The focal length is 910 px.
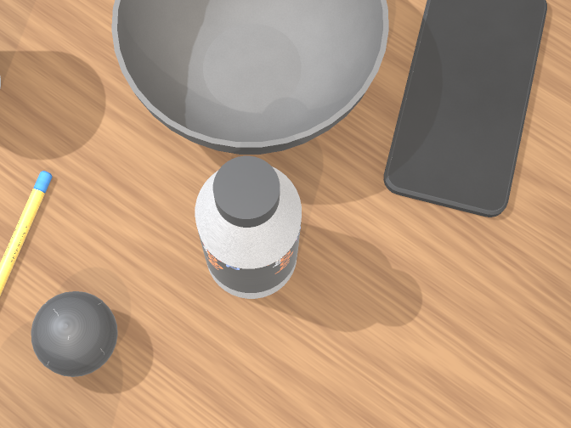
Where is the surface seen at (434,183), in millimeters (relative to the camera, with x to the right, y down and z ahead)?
(85, -18, 520)

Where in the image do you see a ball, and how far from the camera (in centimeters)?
(74, 334), 45.5 centimeters

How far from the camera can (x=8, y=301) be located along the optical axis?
1.654ft

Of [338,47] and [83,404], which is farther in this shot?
[338,47]

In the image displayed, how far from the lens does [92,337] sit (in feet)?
1.504

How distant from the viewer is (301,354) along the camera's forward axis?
19.60 inches

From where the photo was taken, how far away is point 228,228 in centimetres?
41.7

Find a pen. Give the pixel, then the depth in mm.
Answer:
[6,266], 503 mm

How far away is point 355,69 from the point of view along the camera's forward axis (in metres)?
0.519

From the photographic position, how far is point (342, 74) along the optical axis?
0.528m

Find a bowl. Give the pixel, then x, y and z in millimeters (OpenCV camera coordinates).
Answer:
(250,66), at (-21, -89, 546)

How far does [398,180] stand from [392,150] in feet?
0.061

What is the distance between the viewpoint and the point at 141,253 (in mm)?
514

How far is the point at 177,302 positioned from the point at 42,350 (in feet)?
0.266

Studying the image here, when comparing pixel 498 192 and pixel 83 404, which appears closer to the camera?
pixel 83 404

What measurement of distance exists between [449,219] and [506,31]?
4.84 inches

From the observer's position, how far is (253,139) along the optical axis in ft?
1.701

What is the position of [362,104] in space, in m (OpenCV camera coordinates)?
(0.046, -0.065, 0.543)

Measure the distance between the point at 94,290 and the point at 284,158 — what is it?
13.3 centimetres

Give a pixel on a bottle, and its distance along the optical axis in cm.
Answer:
(249, 227), 41.1 cm
